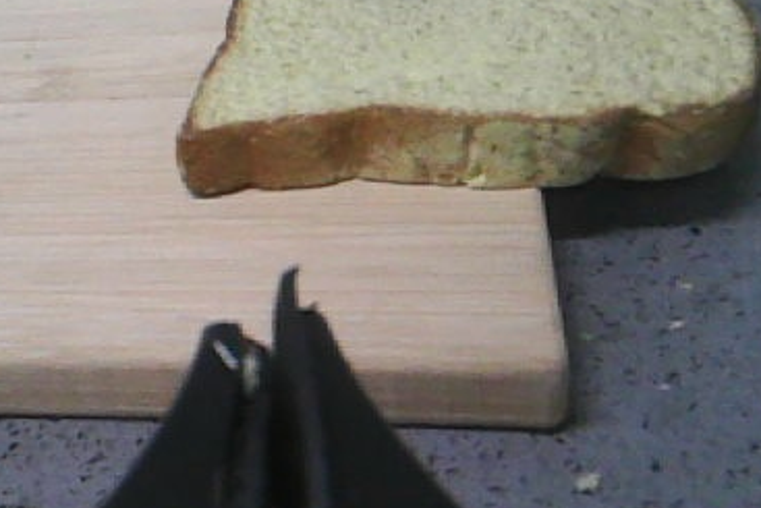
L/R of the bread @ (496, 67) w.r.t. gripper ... right
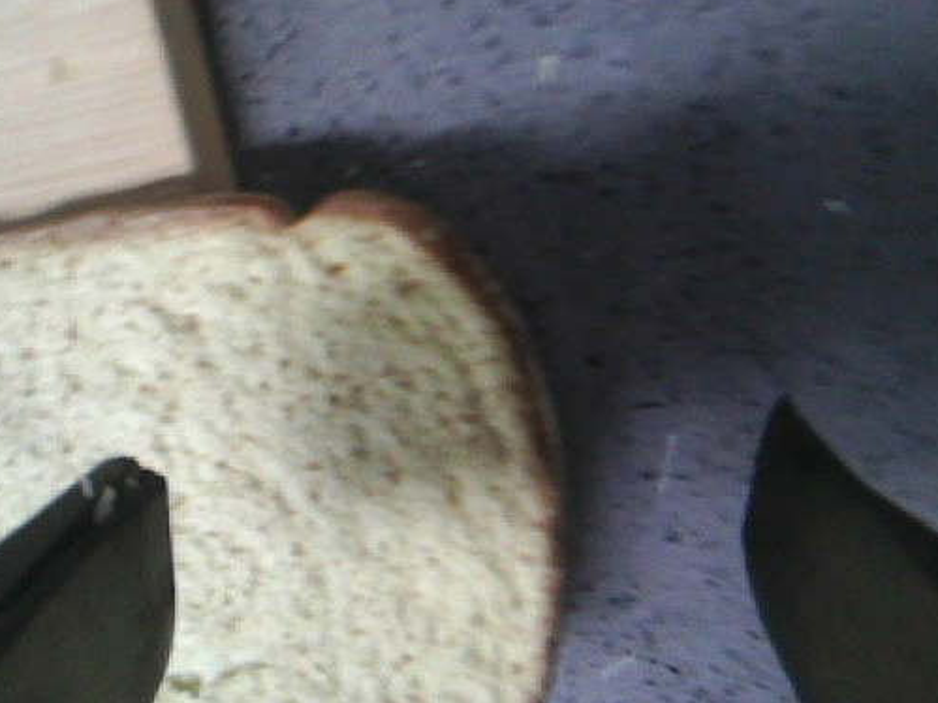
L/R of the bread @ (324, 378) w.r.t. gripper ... left
